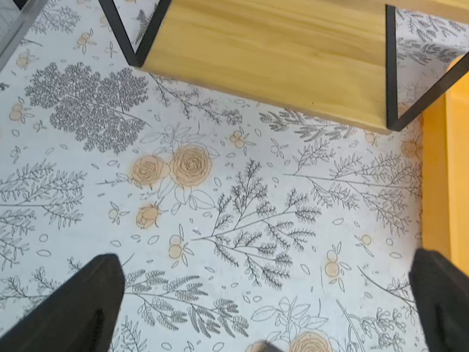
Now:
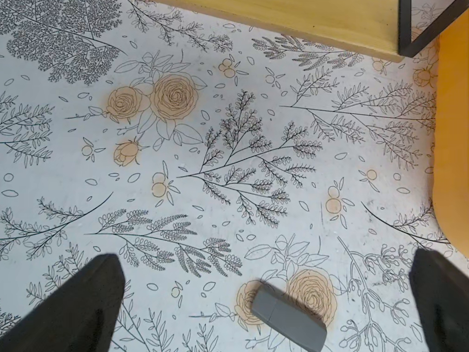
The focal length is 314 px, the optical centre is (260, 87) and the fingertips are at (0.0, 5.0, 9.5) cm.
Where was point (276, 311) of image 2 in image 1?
out of view
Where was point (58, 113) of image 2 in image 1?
[89, 179]
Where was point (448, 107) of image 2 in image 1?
[432, 177]
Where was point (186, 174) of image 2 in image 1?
[199, 237]
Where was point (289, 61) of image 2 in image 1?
[291, 133]
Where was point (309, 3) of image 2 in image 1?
[308, 82]
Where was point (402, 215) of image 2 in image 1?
[395, 280]
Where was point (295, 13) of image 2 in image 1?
[297, 91]
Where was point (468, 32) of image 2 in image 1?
[445, 112]
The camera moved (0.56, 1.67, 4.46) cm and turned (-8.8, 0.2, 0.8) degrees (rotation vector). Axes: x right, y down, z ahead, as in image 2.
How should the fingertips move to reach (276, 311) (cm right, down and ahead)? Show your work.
In image 1: out of view, so can't triangulate
Estimated depth ≈ 21.5 cm
Right of the camera ≈ 1.1 cm
Down from the camera ≈ 14.4 cm
From the fingertips = (right, down, depth) − fingertips = (1.1, 14.4, 21.5) − (0.0, 5.0, 9.5) = (1.1, 9.4, 12.0) cm
Between the fingers? no
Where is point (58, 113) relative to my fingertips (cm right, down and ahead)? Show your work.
In image 1: (89, 179)
Lens distortion: small
Without the rotation = (89, 179) rotated by (8.8, -0.2, -0.8) degrees = (94, 131)
Disparity in x = 94 − 58 = 36 px
Pixels from centre = 94 − 260 = -166 px
Depth = (focal length × move right − pixels from centre × move ahead) ÷ disparity = (314 × 0.56 − (-166) × 4.46) ÷ 36 = (175.84 − (-740.36)) ÷ 36 = 916.2 ÷ 36 = 25.5 cm
Right of the camera = (x − centre x) × depth ÷ focal length = (58 − 260) × 25.5 ÷ 314 = -16.4 cm
Down from the camera = (y − centre y) × depth ÷ focal length = (113 − 87) × 25.5 ÷ 314 = 2.1 cm
From the fingertips = (right, down, depth) − fingertips = (-16.4, 2.1, 25.5) − (0.0, 5.0, 9.5) = (-16.4, -2.9, 16.0) cm
Between the fingers? no
